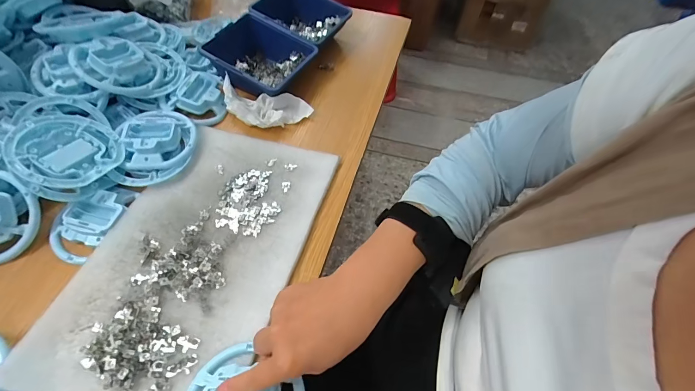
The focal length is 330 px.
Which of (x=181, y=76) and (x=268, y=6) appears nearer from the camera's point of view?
(x=181, y=76)

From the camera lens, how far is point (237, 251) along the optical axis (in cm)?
36.9

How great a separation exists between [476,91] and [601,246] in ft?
4.788

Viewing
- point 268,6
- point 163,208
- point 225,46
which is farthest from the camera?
point 268,6

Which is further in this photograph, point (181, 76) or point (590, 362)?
point (181, 76)

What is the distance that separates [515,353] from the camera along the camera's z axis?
8.12 inches

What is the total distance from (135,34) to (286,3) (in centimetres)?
25.7

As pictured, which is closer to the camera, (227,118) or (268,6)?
(227,118)

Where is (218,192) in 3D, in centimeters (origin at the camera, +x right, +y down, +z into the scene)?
(-16.0, -0.4, 40.9)

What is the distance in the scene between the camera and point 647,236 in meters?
0.162

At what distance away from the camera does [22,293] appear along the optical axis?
35.5 cm

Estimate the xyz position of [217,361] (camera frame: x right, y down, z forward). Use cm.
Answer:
(-12.0, 15.3, 30.4)

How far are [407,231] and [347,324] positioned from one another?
9.3cm

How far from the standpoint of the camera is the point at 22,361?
11.30 inches

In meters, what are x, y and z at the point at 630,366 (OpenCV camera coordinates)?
(0.134, 0.081, 0.157)

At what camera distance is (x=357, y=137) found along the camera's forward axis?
1.590 ft

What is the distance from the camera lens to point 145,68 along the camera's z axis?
45.7 cm

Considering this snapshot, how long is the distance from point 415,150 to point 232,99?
978 mm

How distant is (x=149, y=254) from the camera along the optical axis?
36.0 centimetres

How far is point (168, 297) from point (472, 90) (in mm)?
1485

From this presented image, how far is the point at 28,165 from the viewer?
0.354 m

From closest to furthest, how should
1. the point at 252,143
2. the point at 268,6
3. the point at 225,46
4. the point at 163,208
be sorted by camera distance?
the point at 163,208 → the point at 252,143 → the point at 225,46 → the point at 268,6

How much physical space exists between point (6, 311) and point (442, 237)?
1.485 ft
